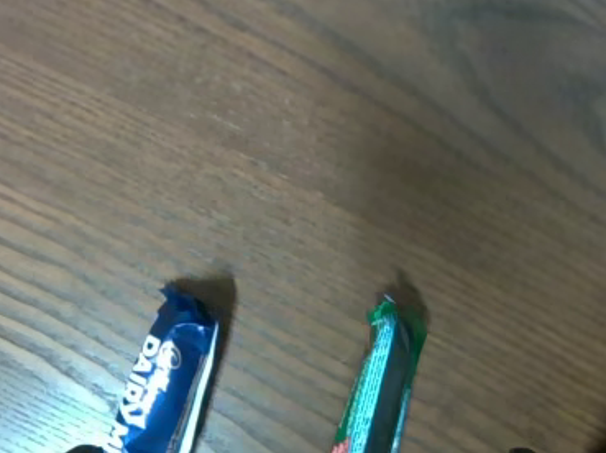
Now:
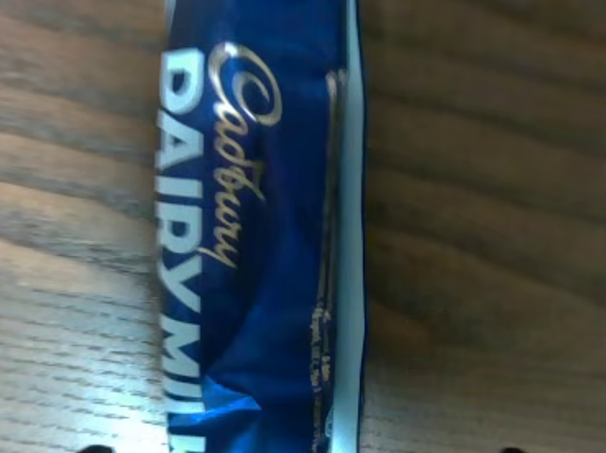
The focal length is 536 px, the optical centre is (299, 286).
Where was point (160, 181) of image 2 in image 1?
[131, 374]
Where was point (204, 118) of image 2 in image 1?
[154, 361]
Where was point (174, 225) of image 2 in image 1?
[131, 391]
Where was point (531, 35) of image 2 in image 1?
[284, 355]
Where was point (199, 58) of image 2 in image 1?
[158, 342]
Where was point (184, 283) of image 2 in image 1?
[128, 412]
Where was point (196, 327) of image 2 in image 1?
[126, 429]
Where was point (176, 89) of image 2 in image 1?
[148, 348]
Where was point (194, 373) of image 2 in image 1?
[120, 446]
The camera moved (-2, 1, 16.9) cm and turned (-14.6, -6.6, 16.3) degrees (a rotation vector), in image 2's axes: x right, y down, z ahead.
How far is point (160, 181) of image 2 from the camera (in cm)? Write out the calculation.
Match in image 1: (131, 374)
Lens distortion: small
With the camera's turn undone = (131, 374) rotated by (14.6, 6.6, -16.3) degrees = (210, 271)
Shift in y = 271 - 181 = 90 px
Pixels from centre = 271 - 286 = -15 px
Depth = (focal length * move down - pixels from centre * move ahead) / shift = (536 * 1 - (-15) * 16.9) / 90 = (536 - (-253.5)) / 90 = 789.5 / 90 = 8.8 cm
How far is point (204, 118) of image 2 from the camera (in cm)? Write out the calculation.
Match in image 1: (154, 361)
Lens distortion: small
With the camera's turn undone = (154, 361) rotated by (14.6, 6.6, -16.3) degrees = (226, 253)
Shift in y = 253 - 118 = 135 px
Pixels from centre = 253 - 286 = -33 px
Depth = (focal length * move down - pixels from centre * move ahead) / shift = (536 * 1 - (-33) * 16.9) / 135 = (536 - (-557.7)) / 135 = 1093.7 / 135 = 8.1 cm
